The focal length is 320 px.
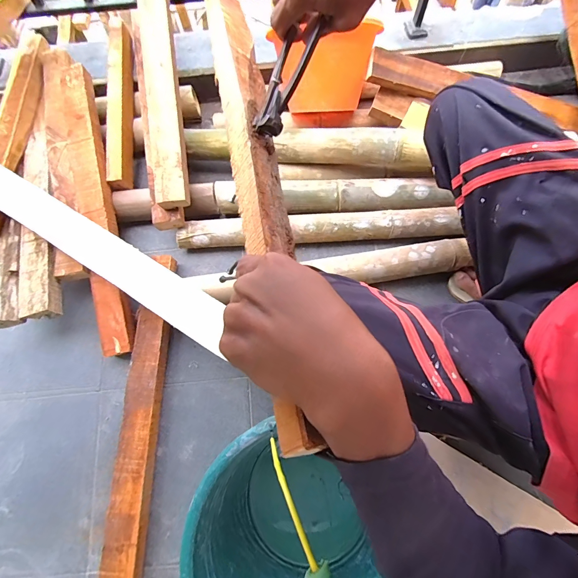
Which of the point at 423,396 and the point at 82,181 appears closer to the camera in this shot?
the point at 423,396

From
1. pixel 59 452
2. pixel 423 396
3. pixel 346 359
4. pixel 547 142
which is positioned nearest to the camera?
pixel 346 359

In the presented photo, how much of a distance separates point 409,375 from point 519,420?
114 millimetres

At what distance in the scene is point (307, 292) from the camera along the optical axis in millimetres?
181

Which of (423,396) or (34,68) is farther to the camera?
(34,68)

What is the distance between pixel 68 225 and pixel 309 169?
48.8 centimetres

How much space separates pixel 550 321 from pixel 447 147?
268 millimetres

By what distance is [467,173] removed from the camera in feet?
1.47

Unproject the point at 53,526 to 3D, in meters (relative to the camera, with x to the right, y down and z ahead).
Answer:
(-0.407, 0.410, 0.555)

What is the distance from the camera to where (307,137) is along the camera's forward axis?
665mm

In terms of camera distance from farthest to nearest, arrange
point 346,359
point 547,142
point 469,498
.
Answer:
point 469,498, point 547,142, point 346,359

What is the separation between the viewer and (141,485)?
0.55 metres

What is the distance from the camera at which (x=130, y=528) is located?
529 millimetres

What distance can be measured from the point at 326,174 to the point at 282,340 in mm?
620

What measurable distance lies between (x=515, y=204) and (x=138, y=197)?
2.245 ft

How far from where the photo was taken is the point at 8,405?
2.050ft

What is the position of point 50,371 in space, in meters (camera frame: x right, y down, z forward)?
(-0.472, 0.163, 0.637)

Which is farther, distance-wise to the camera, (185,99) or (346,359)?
(185,99)

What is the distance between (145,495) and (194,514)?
24.5 centimetres

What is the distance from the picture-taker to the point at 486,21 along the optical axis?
0.78m

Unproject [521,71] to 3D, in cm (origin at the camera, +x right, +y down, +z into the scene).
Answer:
(60.7, -56.7, 84.1)

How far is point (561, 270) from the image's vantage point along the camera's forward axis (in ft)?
1.30

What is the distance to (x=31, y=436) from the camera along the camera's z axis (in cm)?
60.7
